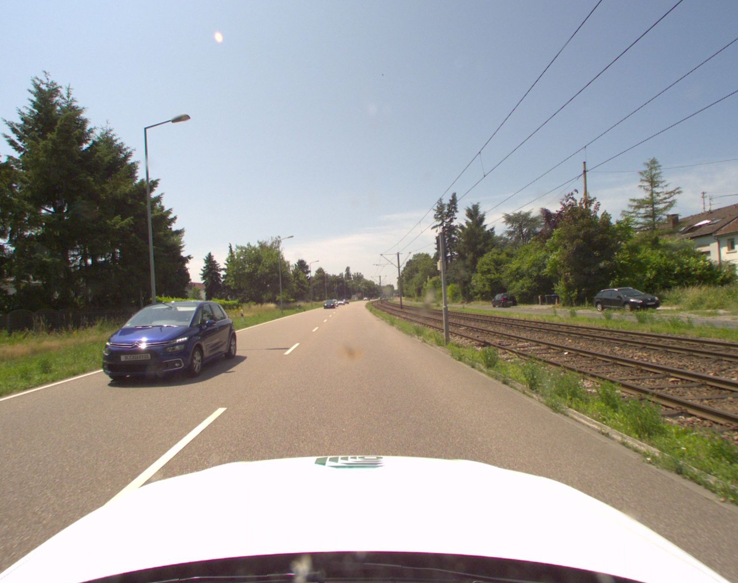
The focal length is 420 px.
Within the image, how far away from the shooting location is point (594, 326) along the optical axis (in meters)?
17.3

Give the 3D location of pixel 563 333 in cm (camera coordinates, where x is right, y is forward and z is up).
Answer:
(693, 1549, -150)

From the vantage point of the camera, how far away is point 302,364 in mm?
9791

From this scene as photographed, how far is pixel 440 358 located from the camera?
1057 cm

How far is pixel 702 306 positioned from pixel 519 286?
755 inches

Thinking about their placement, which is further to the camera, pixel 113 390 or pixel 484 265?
pixel 484 265

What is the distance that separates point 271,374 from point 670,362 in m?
8.11

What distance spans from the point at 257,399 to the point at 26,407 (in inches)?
140

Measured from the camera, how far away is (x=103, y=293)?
987 inches

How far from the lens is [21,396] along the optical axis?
694cm

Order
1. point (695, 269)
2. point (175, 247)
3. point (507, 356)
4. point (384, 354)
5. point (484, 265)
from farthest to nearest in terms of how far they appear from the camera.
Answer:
point (484, 265) > point (695, 269) > point (175, 247) > point (384, 354) > point (507, 356)

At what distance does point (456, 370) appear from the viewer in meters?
8.69

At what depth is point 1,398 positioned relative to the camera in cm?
676

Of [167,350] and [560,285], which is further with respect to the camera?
[560,285]

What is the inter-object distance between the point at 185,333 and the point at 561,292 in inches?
1285

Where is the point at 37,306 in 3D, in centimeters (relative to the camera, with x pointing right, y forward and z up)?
(-1853, 2214, -82)

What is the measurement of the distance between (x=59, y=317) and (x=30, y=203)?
22.4 feet

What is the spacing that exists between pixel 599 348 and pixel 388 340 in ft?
21.5

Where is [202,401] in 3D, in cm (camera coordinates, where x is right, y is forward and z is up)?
(-259, 628, -167)

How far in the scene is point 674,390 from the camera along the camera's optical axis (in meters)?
6.78

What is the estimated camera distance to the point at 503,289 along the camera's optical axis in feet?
174

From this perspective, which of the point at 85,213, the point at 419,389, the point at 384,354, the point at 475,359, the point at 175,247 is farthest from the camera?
the point at 175,247
